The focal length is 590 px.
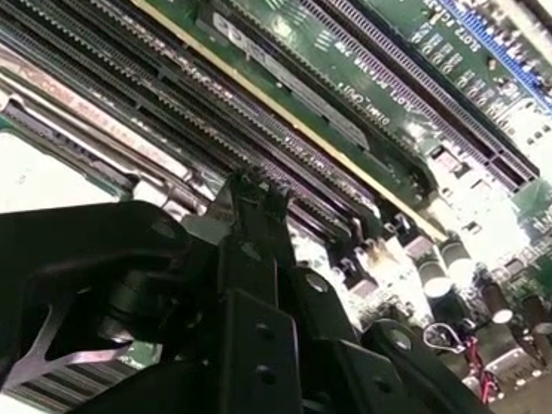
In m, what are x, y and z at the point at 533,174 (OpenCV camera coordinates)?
(0.067, -0.008, 0.164)

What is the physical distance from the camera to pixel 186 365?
3.47 inches

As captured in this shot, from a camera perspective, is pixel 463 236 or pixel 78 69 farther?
pixel 463 236

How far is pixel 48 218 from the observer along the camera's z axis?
0.098 meters

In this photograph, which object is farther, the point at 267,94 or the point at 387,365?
the point at 267,94

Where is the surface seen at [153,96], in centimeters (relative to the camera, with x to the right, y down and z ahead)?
(-3.1, -2.8, 15.0)

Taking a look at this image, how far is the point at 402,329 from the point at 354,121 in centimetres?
5.5

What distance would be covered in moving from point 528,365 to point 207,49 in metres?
0.146

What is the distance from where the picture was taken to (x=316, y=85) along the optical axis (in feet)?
0.490

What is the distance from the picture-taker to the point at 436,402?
0.108 meters

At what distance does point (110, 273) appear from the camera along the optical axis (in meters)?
0.100

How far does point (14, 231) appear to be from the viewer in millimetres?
90

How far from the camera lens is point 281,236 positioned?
0.146m

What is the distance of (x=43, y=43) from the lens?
138 millimetres

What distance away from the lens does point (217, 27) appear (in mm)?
124

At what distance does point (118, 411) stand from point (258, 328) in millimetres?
28

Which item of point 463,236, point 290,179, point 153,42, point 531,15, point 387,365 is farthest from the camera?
point 463,236

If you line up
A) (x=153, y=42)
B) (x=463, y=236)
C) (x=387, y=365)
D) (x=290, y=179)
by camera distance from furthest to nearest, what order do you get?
(x=463, y=236)
(x=290, y=179)
(x=153, y=42)
(x=387, y=365)

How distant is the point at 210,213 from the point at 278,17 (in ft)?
0.168

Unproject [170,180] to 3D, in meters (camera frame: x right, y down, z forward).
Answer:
(-0.030, -0.007, 0.164)

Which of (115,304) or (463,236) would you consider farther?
(463,236)

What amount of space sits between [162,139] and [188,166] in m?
0.011
